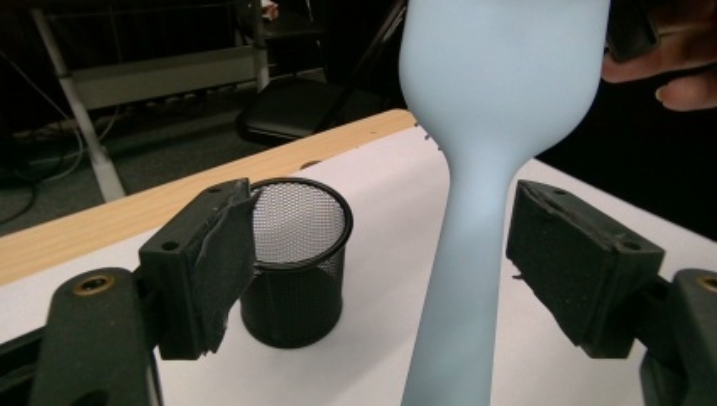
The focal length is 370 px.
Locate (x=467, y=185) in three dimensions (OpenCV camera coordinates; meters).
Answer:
(0.038, -0.006, 0.128)

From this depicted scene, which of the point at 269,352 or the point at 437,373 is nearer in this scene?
the point at 437,373

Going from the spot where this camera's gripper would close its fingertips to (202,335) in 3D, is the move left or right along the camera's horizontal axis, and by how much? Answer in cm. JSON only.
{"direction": "left", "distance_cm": 4.2}

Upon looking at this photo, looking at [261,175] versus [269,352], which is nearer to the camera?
[269,352]

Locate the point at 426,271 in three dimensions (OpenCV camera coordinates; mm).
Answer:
(65, 64, 347)

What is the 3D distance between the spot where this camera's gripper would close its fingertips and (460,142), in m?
0.039

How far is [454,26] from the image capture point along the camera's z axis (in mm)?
122

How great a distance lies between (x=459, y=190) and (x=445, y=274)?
0.030 m

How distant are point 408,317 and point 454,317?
19.5cm

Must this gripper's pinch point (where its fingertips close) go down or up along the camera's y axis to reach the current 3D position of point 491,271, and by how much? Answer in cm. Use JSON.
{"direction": "down", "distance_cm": 2.1}

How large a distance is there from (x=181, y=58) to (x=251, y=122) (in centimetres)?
73.1

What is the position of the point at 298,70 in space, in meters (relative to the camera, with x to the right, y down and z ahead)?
(-0.380, -0.847, 2.330)

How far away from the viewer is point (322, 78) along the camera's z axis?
2.381 m

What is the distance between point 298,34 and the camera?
5.990 feet

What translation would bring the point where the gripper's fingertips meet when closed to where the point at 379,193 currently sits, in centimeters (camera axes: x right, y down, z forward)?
(1.5, -1.3, 32.2)

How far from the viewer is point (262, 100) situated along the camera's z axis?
1.135 m

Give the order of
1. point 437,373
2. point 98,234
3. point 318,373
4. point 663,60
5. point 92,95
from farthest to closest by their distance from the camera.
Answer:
1. point 92,95
2. point 98,234
3. point 318,373
4. point 663,60
5. point 437,373

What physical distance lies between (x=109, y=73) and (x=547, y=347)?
162.9cm

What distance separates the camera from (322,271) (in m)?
0.232

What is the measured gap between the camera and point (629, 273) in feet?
0.234

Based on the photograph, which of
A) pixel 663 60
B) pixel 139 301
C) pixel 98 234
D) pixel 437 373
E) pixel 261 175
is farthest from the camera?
pixel 261 175

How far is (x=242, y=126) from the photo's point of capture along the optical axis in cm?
102.8

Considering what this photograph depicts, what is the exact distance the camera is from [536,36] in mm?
119

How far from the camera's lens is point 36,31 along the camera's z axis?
4.572 feet

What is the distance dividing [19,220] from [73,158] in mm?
391

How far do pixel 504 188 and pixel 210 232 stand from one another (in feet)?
0.323
